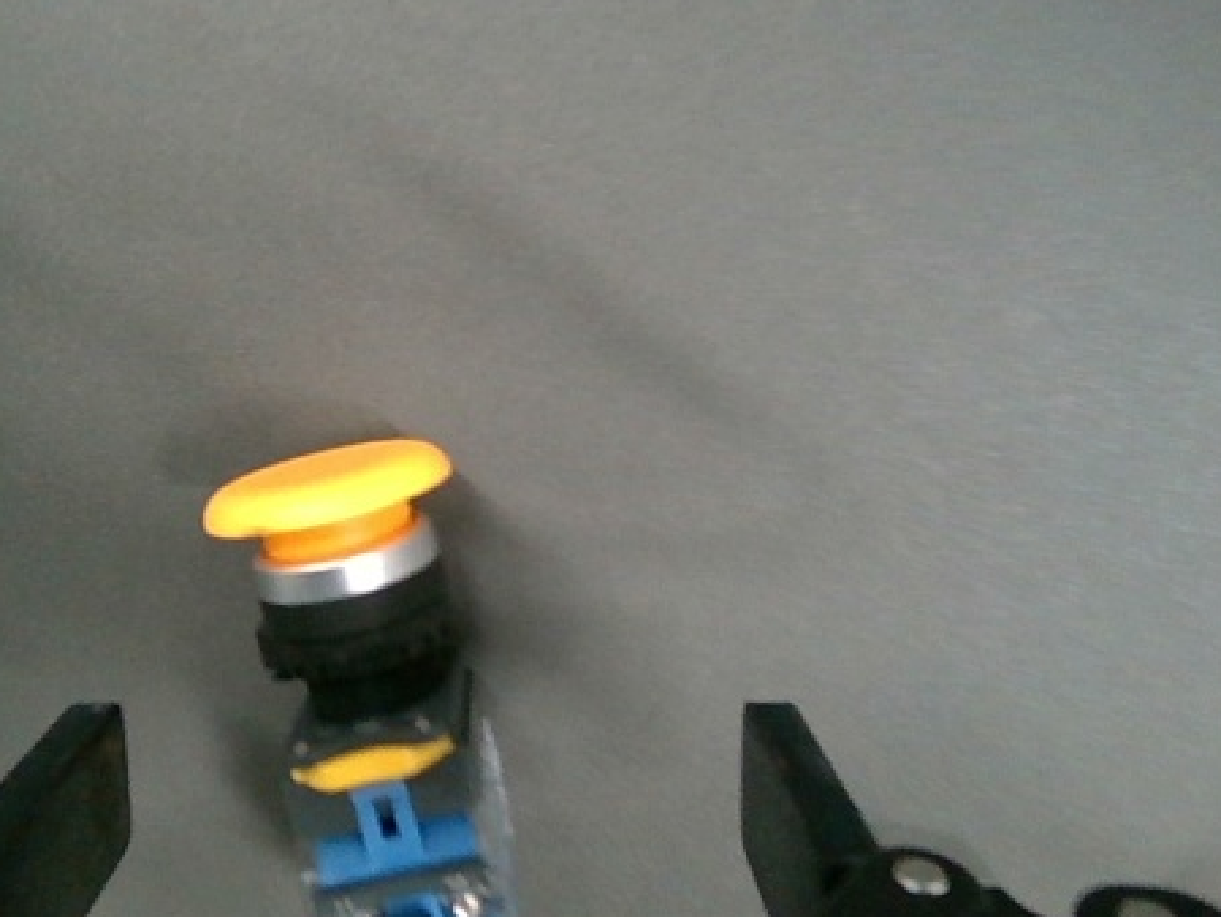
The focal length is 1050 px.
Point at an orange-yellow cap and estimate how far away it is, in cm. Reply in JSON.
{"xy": [332, 503], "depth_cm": 15.5}
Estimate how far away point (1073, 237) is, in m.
0.18
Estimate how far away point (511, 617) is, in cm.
19.1
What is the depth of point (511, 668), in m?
0.19
